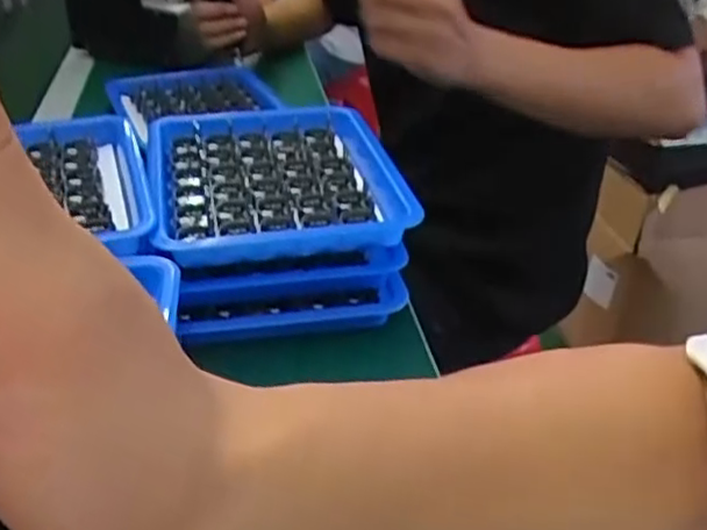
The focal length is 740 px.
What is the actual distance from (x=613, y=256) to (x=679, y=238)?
0.120m

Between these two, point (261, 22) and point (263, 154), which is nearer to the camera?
point (263, 154)

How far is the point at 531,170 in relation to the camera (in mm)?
1017

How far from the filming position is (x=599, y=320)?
151.0cm

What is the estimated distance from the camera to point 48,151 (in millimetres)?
544

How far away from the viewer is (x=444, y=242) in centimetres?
84.6

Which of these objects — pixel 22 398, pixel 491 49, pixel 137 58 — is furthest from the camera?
pixel 137 58

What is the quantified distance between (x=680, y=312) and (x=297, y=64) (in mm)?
956

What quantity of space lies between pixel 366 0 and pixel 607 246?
36.89 inches

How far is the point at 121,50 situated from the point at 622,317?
1075 mm

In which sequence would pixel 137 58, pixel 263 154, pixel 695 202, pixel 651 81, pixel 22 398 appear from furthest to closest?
pixel 695 202 > pixel 137 58 > pixel 651 81 > pixel 263 154 > pixel 22 398

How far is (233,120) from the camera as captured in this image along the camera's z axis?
0.608m

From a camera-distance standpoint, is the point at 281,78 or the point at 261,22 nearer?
the point at 261,22

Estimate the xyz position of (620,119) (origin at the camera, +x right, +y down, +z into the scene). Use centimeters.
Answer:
(28.7, -15.7, 79.8)

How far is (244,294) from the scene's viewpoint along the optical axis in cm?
48.4

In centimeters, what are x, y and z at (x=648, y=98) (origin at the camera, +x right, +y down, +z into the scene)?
(30.7, -17.4, 77.5)

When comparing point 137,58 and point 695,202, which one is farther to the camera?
point 695,202

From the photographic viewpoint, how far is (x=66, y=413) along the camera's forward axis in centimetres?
11.6

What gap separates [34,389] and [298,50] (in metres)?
0.917

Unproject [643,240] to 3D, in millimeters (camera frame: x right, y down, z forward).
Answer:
(541, -47, 1386)

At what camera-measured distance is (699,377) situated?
28.5cm

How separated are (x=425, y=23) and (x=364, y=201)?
17.4cm

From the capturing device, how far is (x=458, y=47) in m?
0.625
